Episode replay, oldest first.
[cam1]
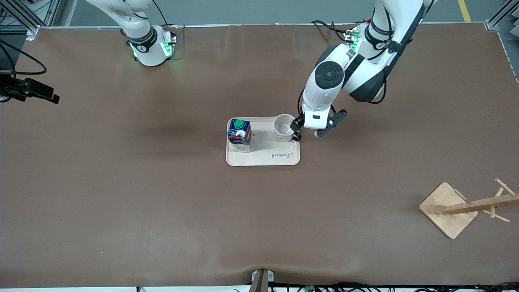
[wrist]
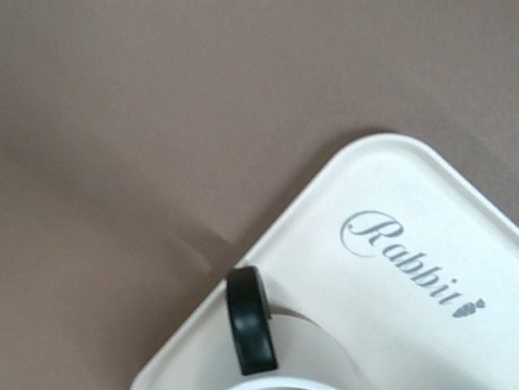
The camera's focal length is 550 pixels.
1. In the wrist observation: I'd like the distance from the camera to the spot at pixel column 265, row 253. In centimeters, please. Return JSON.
{"result_cm": 29.1}
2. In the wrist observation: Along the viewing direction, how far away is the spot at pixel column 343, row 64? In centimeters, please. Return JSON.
{"result_cm": 28.2}
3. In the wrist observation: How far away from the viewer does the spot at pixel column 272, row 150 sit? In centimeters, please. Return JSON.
{"result_cm": 28.7}
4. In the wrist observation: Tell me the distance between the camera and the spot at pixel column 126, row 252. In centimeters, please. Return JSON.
{"result_cm": 29.2}
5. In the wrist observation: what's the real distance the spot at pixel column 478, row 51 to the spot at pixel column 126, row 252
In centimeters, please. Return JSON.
{"result_cm": 20.3}
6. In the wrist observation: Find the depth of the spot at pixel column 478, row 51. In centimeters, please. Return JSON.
{"result_cm": 28.4}
